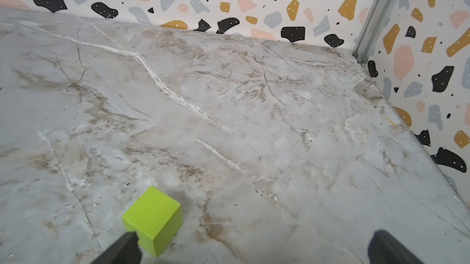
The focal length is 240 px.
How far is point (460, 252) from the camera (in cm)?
22.1
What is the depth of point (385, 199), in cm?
25.1
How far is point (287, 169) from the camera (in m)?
0.261
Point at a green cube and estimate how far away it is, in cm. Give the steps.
Location: (152, 218)
Opposite edges: (133, 204), (173, 236)
Size in the image = √((173 - 133)² + (236 - 204)²) = 51 px
Real size ≈ 3.7 cm
Distance = focal length × real size / size in the image = 240 × 3.7 / 51 = 17.4 cm
